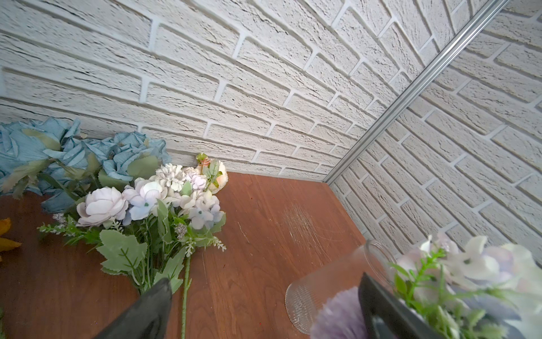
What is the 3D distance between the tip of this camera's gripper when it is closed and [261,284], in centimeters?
31.5

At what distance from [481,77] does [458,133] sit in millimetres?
147

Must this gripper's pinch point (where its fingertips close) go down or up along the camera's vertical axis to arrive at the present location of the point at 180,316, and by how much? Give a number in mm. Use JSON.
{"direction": "down", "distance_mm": 139}

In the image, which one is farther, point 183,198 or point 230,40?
point 230,40

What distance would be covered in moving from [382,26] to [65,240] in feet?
2.368

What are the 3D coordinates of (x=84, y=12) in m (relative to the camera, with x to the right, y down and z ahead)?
(-0.251, -0.213, 0.264)

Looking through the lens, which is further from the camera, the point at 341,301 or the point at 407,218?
the point at 407,218

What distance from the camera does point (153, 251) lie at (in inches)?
10.07

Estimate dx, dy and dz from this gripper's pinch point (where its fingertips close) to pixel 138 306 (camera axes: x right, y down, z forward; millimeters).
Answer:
(-49, -4, -20)

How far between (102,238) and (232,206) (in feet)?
0.909

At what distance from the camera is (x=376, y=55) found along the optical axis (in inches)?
19.83

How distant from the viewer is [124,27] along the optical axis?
289 mm

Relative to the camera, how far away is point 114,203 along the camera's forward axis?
22.3 cm

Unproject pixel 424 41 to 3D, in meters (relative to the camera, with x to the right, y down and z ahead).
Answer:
(0.443, -0.353, 0.530)

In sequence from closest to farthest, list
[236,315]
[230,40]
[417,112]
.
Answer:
[236,315] < [230,40] < [417,112]

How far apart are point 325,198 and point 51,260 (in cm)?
71.4

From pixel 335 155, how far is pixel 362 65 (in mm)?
338

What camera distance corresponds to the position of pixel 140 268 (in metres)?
0.243

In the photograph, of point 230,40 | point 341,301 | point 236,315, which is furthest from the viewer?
point 230,40

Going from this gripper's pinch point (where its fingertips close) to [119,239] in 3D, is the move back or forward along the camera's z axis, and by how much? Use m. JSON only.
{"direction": "forward", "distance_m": 0.126}

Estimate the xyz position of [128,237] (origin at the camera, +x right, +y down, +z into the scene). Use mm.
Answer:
(-162, 66, 223)

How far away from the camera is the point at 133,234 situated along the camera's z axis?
0.246 metres

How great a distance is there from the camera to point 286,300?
0.375 meters

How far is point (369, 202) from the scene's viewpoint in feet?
2.430

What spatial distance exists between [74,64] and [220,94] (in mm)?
233

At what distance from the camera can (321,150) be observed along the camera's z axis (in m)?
0.720

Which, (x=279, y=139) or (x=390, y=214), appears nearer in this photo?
(x=279, y=139)
